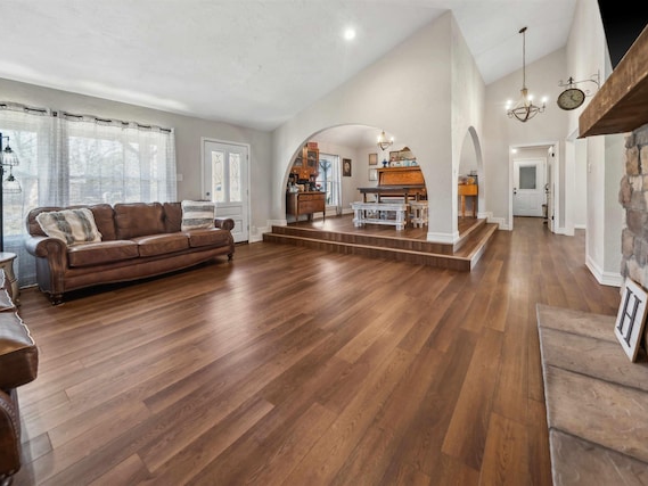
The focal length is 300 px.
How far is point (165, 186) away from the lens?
5156 millimetres

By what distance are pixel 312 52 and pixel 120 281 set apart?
3.98 meters

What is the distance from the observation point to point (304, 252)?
5.51 metres

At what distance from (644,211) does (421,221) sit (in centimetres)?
452

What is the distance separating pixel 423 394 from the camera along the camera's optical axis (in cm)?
155

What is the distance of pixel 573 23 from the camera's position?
515 cm

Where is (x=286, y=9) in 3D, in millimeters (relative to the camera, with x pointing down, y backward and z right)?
(-2690, -3535, -420)

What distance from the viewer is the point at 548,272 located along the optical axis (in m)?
3.61

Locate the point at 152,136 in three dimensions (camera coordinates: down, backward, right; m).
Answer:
(-1.68, -4.93, -2.68)

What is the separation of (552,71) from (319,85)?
17.4 feet

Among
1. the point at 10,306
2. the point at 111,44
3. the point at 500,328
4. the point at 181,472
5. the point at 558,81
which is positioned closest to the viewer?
the point at 181,472

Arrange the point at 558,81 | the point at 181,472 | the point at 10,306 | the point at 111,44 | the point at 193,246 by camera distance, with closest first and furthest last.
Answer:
the point at 181,472
the point at 10,306
the point at 111,44
the point at 193,246
the point at 558,81

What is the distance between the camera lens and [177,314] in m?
2.77

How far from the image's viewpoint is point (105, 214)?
4.28 meters

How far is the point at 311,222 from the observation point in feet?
24.9

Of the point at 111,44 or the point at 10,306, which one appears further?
the point at 111,44

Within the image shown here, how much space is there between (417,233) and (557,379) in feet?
12.5

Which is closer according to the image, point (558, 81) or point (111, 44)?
point (111, 44)

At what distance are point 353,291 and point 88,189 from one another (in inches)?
155

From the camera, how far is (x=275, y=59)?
436 cm

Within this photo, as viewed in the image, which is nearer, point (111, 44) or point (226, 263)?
point (111, 44)

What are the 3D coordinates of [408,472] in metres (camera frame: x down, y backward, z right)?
(0.85, -1.11, 0.32)

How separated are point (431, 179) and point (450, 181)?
0.29m
